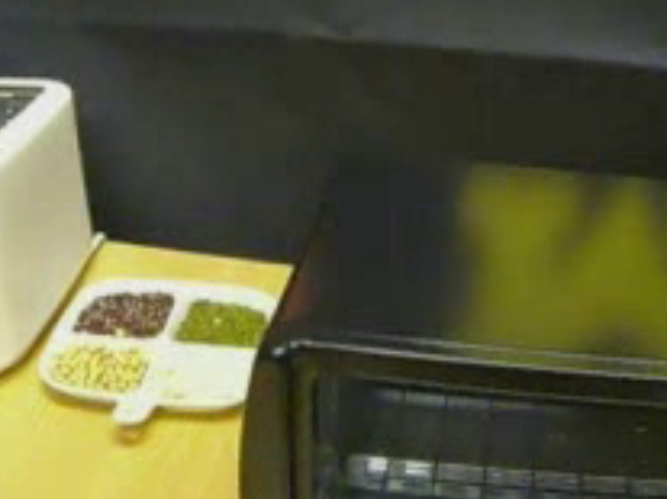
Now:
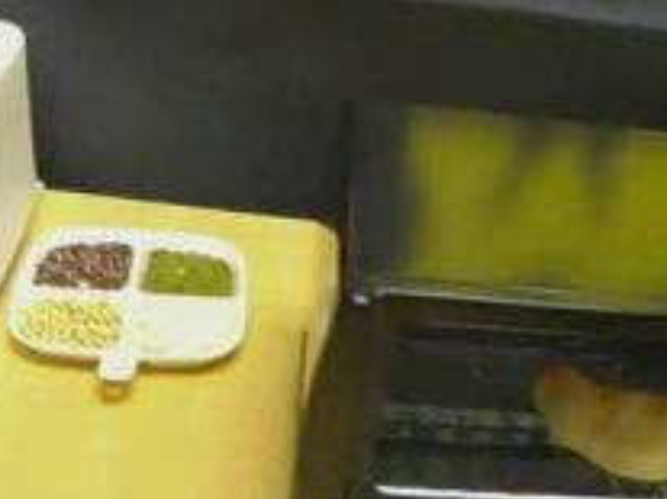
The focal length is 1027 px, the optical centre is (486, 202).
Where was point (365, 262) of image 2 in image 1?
[305, 314]
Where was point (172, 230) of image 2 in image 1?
[219, 281]
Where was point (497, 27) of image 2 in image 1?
[552, 74]
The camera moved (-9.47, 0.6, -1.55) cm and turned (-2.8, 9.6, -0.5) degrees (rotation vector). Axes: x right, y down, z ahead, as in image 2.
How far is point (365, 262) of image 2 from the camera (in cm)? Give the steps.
Match in image 1: (305, 314)
Lens distortion: too large to triangulate
Depth by eye ≈ 41.8 cm
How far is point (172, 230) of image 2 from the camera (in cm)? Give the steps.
Match in image 1: (219, 281)
Lens distortion: too large to triangulate
Depth by eye ≈ 74.7 cm
